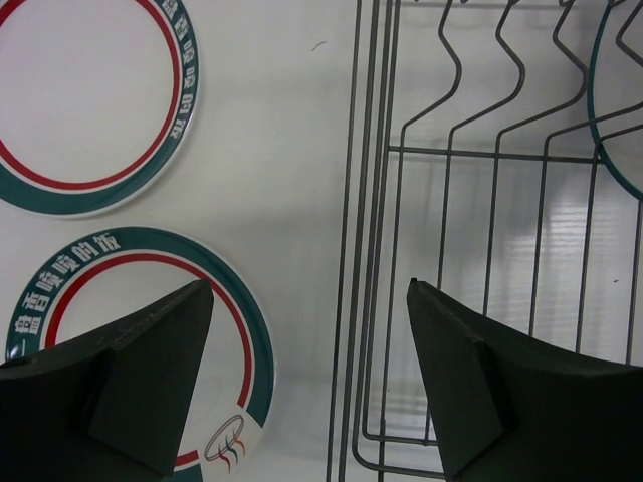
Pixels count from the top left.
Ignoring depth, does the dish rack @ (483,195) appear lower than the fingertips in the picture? No.
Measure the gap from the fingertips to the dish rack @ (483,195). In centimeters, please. 17.6 cm.
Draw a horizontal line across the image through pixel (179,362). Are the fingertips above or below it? Above.
